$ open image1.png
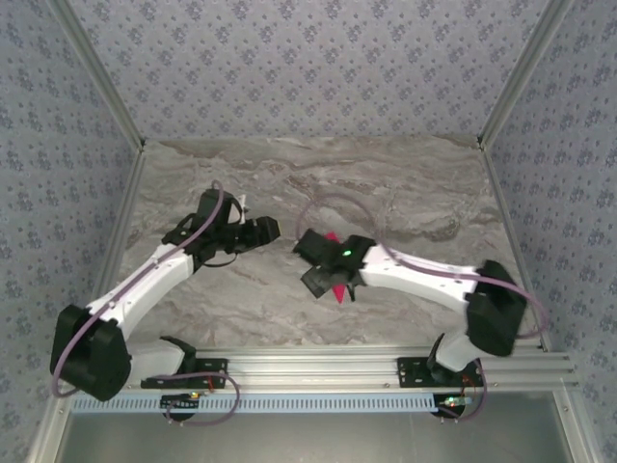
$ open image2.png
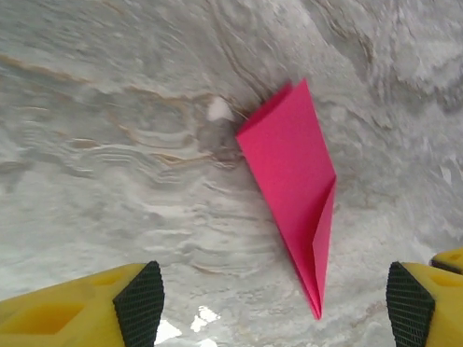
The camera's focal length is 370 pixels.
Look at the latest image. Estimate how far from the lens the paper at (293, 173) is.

I'd estimate 30.0 cm.

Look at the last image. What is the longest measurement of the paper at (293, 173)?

Somewhere around 16.9 cm.

